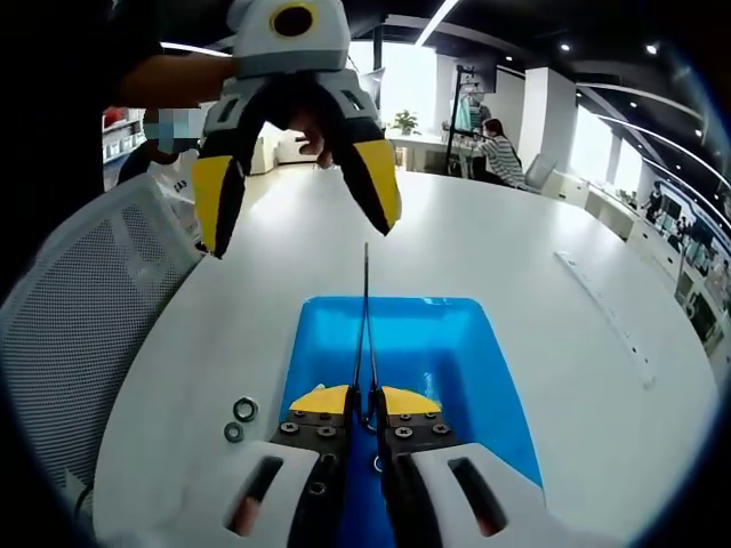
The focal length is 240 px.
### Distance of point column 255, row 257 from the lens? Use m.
0.288

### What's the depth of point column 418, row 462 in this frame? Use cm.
5.0

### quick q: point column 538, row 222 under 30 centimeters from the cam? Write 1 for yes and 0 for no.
0

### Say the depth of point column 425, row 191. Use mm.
539

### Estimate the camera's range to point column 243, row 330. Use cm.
19.4

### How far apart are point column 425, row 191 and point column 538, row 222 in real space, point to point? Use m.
0.290

